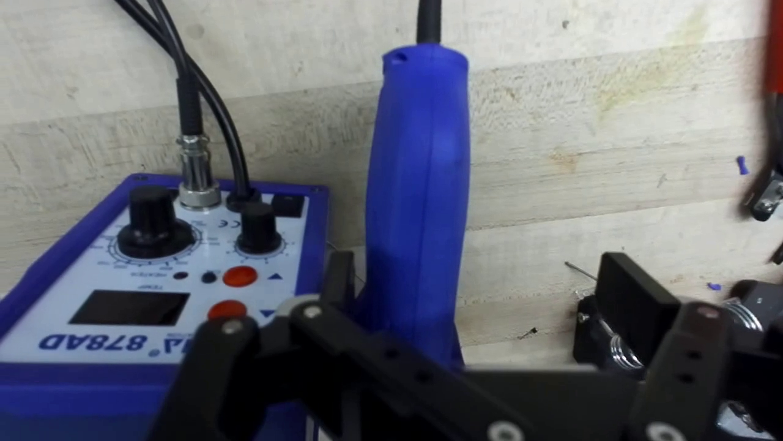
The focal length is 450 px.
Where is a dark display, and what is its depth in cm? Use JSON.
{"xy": [130, 307], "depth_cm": 14.7}
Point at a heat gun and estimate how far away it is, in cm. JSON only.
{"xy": [419, 183], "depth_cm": 14.9}
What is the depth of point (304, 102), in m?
0.225
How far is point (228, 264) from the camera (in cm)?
17.3
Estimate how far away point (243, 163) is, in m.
0.211
